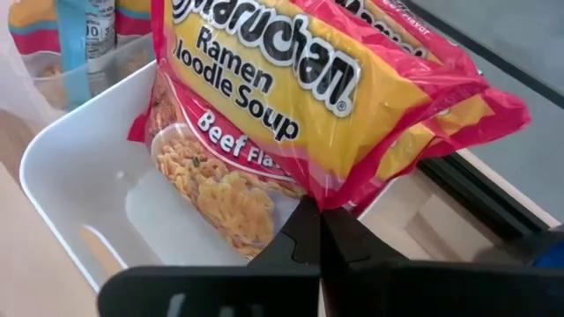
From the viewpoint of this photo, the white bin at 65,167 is 14 centimetres away.
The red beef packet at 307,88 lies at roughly 10 centimetres from the camera.
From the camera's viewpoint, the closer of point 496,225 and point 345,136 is point 345,136.
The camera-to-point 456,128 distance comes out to 13 centimetres.
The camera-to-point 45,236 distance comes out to 19 centimetres.
